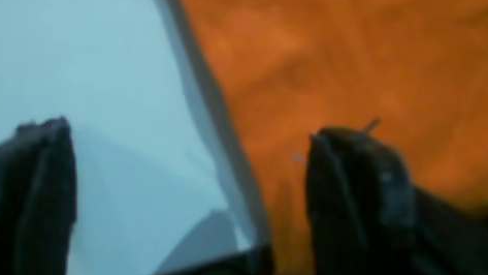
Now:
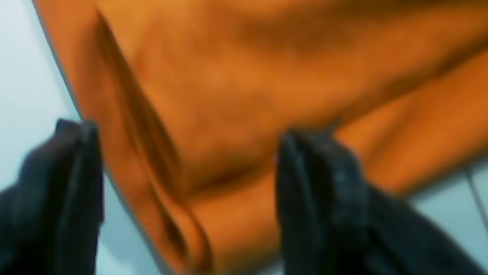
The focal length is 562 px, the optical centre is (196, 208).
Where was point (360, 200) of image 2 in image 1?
on the gripper
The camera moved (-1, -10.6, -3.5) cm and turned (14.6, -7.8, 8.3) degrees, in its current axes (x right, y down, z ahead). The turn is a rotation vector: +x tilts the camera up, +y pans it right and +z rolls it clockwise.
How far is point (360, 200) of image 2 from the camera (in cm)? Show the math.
In image 1: it moves with the camera, so can't triangulate
Depth by eye ≈ 8.0 cm
